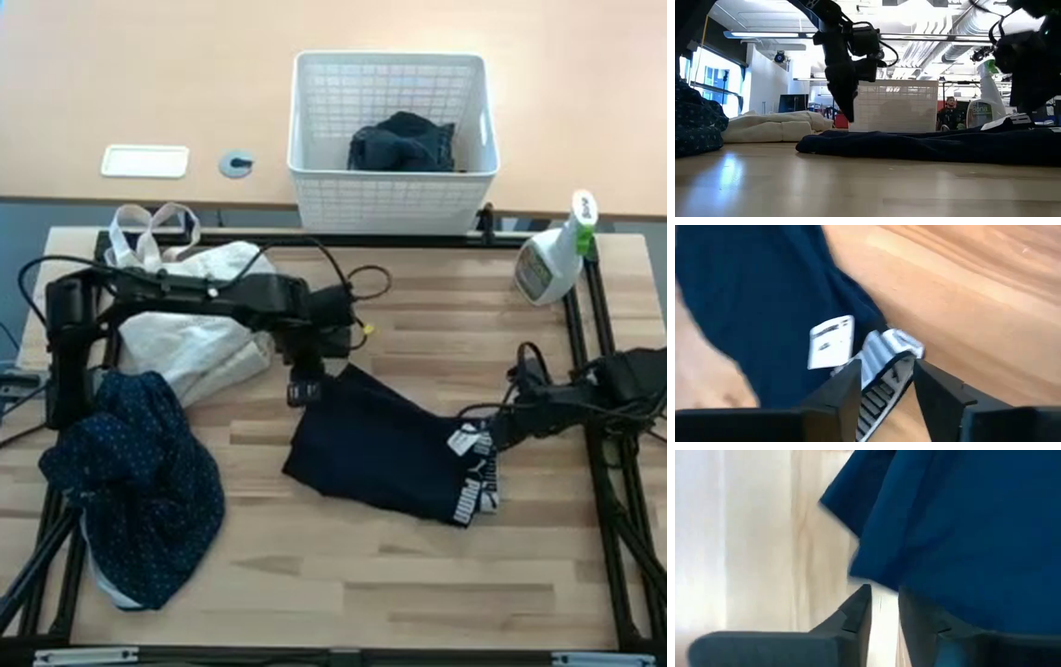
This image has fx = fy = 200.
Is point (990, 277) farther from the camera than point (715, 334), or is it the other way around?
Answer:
My answer is point (715, 334).
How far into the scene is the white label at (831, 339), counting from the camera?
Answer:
The depth is 7.5 inches.
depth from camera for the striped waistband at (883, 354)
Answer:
Somewhere near 5.4 inches.
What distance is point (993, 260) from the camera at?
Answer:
5.7 inches or so.
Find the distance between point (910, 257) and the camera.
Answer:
I'd estimate 6.6 inches.
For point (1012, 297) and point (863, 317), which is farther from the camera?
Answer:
It would be point (863, 317).
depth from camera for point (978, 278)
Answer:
5.9 inches, roughly.
